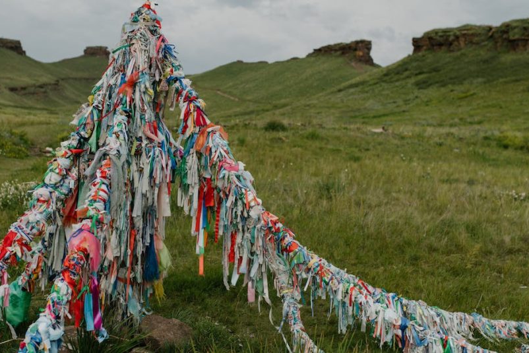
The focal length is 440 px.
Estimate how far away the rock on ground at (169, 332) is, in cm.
325.6
